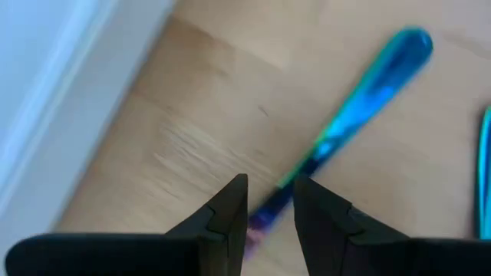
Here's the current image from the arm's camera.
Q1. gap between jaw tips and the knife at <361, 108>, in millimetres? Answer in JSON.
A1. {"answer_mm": 58}

